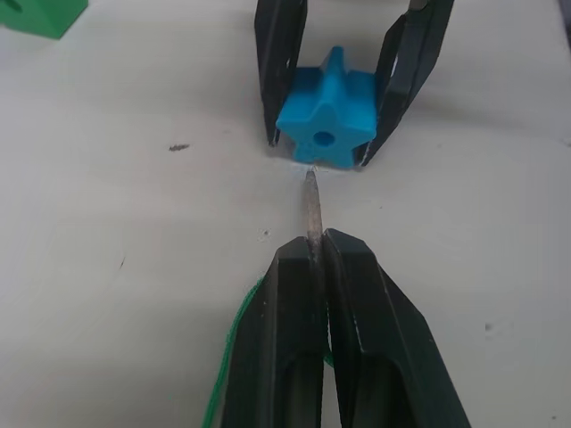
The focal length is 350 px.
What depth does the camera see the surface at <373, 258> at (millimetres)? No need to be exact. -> 74 mm
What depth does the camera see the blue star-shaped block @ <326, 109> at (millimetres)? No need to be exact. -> 104 mm
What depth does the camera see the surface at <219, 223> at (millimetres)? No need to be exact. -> 115 mm
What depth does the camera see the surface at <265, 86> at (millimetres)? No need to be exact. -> 112 mm
